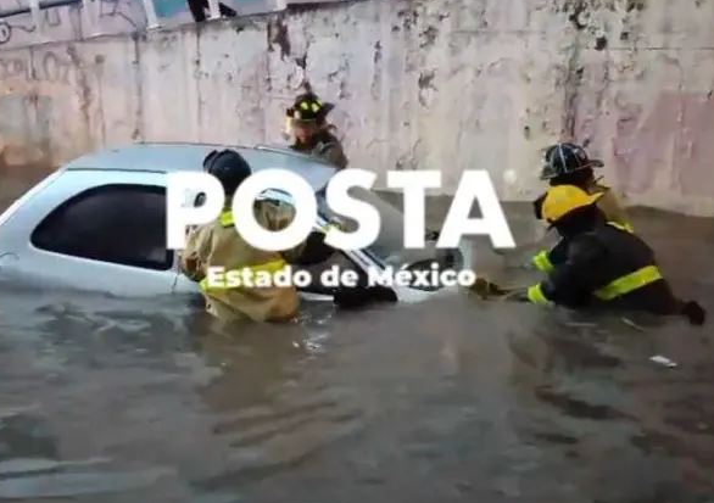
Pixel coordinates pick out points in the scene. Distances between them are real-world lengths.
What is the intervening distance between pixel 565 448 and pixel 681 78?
20.2ft

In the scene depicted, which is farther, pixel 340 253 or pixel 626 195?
pixel 626 195

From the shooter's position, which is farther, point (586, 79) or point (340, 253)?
point (586, 79)

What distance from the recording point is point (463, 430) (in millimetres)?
4729

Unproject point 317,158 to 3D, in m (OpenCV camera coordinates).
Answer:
(-0.24, -0.56, 6.41)

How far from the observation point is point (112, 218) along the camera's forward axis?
18.9ft

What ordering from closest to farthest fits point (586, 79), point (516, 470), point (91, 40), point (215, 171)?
1. point (516, 470)
2. point (215, 171)
3. point (586, 79)
4. point (91, 40)

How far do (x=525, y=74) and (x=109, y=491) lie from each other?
23.7 ft

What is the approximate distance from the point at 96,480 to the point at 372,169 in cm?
718

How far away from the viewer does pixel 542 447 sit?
453 cm

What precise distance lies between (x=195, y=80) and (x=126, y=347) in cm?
652

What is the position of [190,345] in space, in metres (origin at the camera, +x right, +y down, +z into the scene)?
(-0.89, 0.50, 5.71)

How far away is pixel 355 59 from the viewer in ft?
35.9

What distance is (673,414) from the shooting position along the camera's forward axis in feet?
16.3

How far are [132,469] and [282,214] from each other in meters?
1.61

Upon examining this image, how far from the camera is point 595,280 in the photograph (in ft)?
18.2

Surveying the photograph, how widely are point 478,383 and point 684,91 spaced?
5487 millimetres

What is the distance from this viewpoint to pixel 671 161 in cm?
987

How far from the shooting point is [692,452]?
4553 mm

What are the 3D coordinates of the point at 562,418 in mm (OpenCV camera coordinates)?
(939, 764, 4858)

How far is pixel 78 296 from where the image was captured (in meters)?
5.81

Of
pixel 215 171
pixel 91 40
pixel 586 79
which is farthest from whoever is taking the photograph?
pixel 91 40
